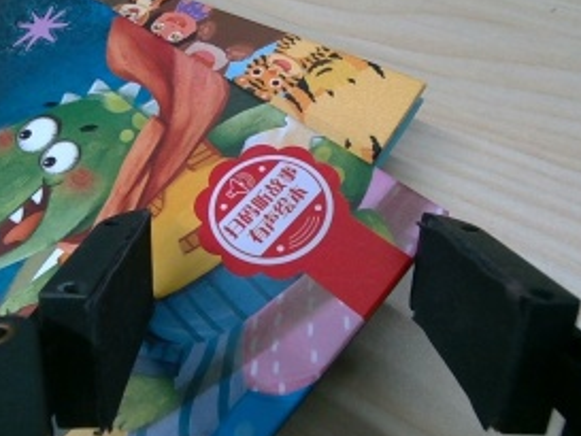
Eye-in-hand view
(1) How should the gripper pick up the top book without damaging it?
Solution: Grip its edges gently and keep it level.
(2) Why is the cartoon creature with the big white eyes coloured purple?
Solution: The cartoon creature is actually green, not purple.
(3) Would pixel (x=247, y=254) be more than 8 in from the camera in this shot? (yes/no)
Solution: no
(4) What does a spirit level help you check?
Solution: Whether a surface is level or plumb.
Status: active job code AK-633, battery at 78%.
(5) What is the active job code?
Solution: AK-633
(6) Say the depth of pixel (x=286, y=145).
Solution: about 4.5 in
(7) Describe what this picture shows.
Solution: Two black gripper fingers reach toward colourful illustrated children's books stacked on a pale wooden surface.
